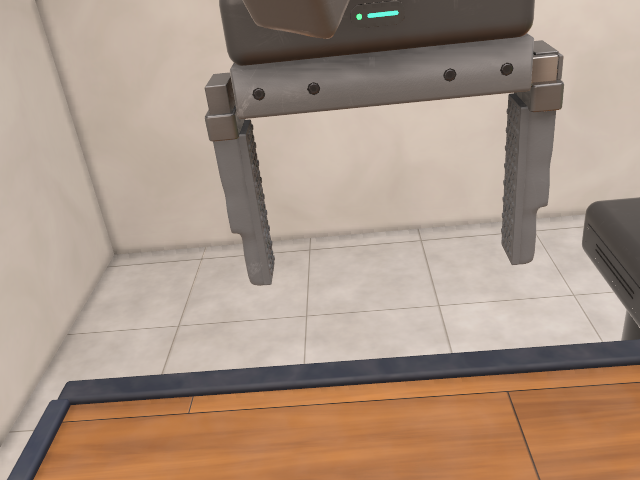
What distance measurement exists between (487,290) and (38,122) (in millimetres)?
1643

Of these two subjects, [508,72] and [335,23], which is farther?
[508,72]

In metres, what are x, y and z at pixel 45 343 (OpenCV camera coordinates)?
(-0.899, 0.339, 2.002)

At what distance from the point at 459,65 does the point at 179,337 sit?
1960 millimetres

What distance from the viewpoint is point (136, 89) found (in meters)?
2.277

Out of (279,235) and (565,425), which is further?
(279,235)

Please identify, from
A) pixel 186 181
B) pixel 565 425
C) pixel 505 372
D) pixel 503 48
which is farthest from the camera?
pixel 186 181

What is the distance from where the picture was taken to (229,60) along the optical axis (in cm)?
222.1

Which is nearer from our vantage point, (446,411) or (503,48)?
(503,48)

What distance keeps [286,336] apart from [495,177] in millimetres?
1075

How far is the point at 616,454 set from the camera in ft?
1.793

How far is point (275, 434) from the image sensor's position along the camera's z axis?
1.997ft

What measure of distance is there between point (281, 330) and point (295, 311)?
110 millimetres

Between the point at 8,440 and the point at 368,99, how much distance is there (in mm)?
1858

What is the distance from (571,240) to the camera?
234.9cm

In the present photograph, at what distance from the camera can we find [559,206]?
98.27 inches

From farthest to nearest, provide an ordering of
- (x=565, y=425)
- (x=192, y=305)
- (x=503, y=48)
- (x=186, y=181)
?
(x=186, y=181) → (x=192, y=305) → (x=565, y=425) → (x=503, y=48)

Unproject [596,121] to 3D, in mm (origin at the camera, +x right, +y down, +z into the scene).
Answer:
(1049, -450, 2319)

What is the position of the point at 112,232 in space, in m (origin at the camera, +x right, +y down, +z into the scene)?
(-0.875, -0.032, 2.577)

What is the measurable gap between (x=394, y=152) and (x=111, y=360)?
4.202 feet

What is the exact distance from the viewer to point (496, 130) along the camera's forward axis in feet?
7.679

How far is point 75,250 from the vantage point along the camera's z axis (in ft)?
7.452

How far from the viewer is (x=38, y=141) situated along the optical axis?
6.785ft
